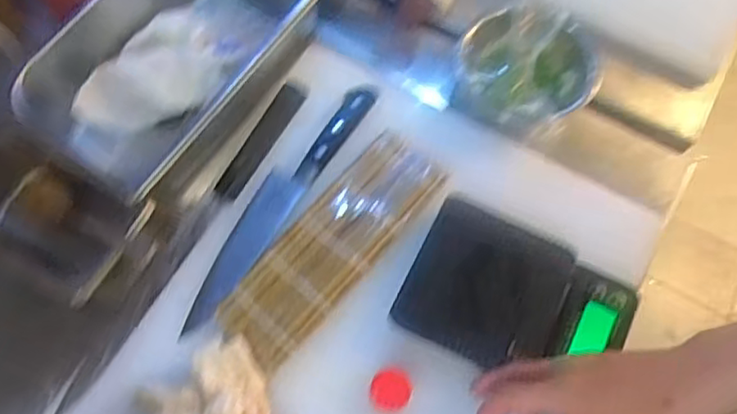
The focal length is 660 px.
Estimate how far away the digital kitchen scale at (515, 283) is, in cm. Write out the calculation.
Edges: (420, 247), (621, 347)
Actual span parallel to the image plane ≈ 20.3 cm
Span in pixels = √((621 − 420)² + (347 − 247)²) = 225 px
Depth = focal length × actual span / span in pixels = 660 × 20.3 / 225 = 59.5 cm
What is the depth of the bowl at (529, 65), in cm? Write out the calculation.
Edges: (455, 65), (600, 65)
Actual span parallel to the image plane ≈ 15.1 cm
Span in pixels = 600 − 455 = 145 px
Depth = focal length × actual span / span in pixels = 660 × 15.1 / 145 = 68.7 cm
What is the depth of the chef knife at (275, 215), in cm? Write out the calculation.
Edges: (366, 85), (180, 334)
Actual span parallel to the image plane ≈ 30.3 cm
Span in pixels = √((366 − 180)² + (334 − 85)²) = 311 px
Depth = focal length × actual span / span in pixels = 660 × 30.3 / 311 = 64.3 cm
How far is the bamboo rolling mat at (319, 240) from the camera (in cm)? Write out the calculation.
Edges: (414, 150), (246, 340)
Actual span parallel to the image plane ≈ 23.8 cm
Span in pixels = √((414 − 246)² + (340 − 150)²) = 254 px
Depth = focal length × actual span / span in pixels = 660 × 23.8 / 254 = 61.8 cm
